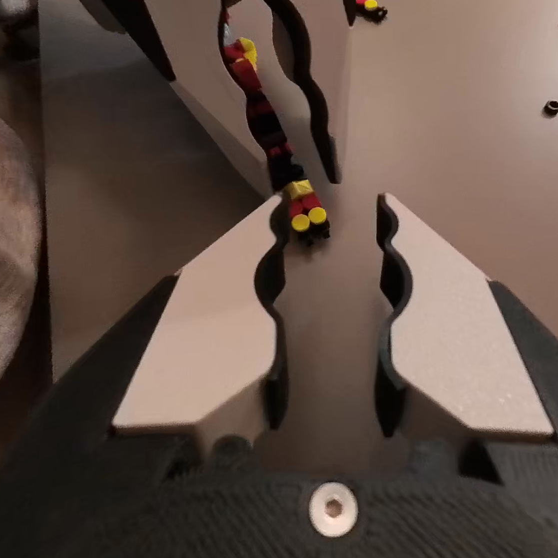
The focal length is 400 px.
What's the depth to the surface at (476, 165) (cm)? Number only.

18.2

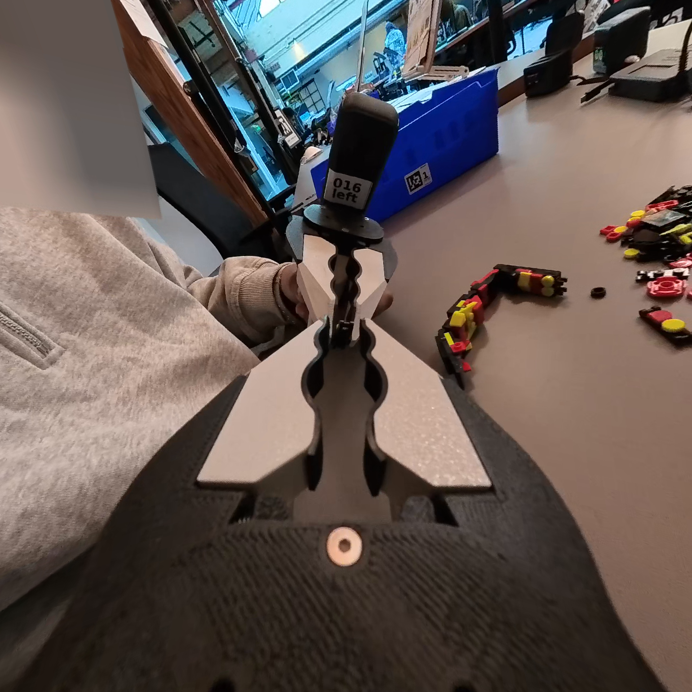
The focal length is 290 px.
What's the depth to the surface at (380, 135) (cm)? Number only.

21.3

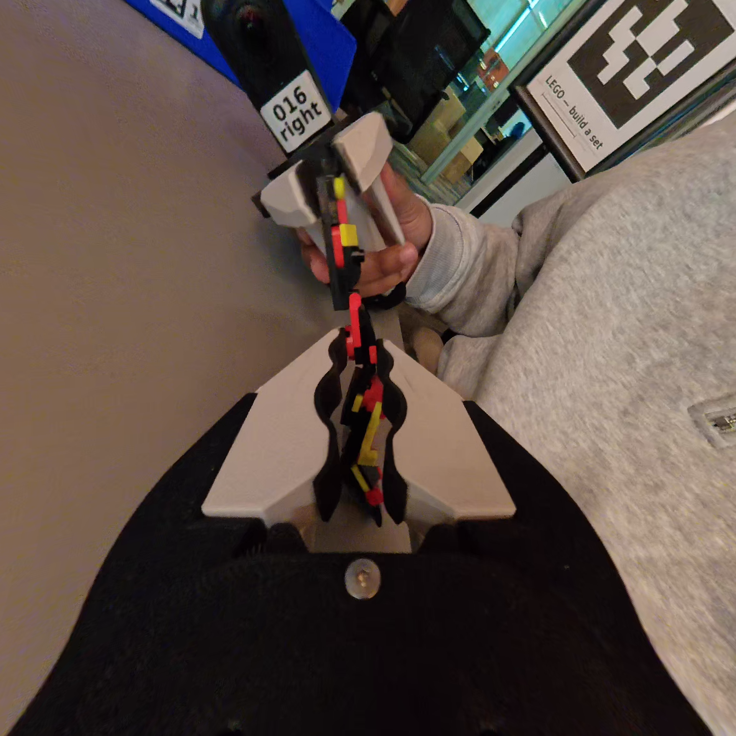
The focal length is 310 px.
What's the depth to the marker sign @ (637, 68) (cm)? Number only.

50.3

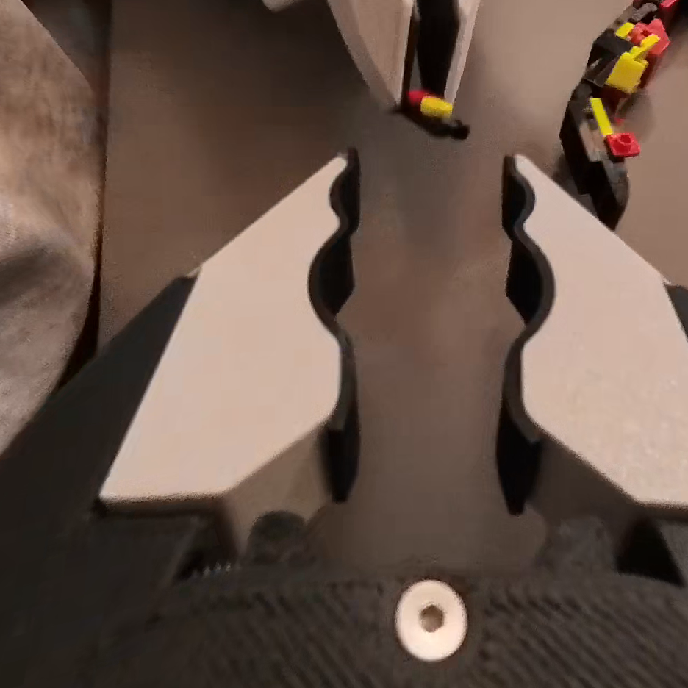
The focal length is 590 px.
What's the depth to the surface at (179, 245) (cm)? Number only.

20.0

